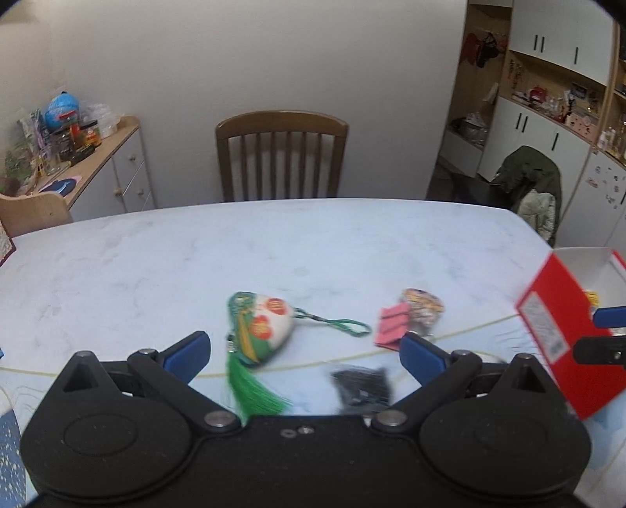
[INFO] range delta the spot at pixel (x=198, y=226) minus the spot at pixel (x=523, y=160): -78.3cm
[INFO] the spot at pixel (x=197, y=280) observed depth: 34.7cm
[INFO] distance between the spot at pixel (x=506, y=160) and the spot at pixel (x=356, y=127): 102.1cm
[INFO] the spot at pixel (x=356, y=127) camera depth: 106.6cm
